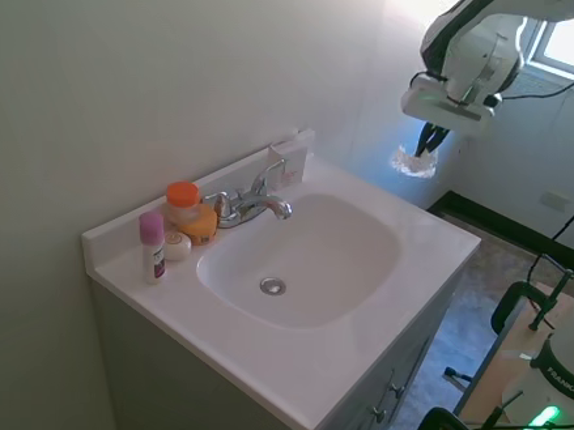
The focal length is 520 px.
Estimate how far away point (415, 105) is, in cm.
107.2
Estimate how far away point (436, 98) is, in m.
1.063
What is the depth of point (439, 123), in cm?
110.3
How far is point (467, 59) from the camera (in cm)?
89.1
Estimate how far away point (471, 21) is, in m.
0.812
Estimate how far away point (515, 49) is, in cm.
89.0
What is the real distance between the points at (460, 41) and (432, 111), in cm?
21.7
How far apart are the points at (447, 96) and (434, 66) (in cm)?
15.4
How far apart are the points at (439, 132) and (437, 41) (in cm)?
27.0
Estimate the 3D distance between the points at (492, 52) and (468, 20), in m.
0.101
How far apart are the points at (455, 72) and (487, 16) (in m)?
0.129
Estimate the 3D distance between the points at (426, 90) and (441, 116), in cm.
7.1
